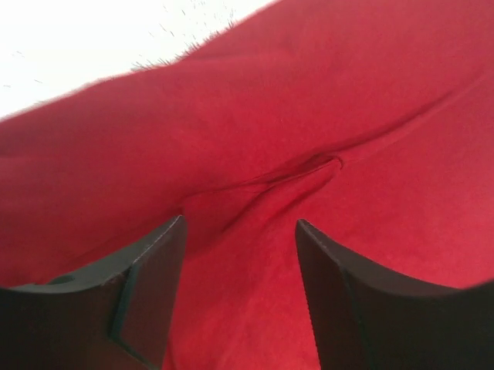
Operator: fingertips to the red cloth at (309,92) under 3 in? (Y/N)
Robot: N
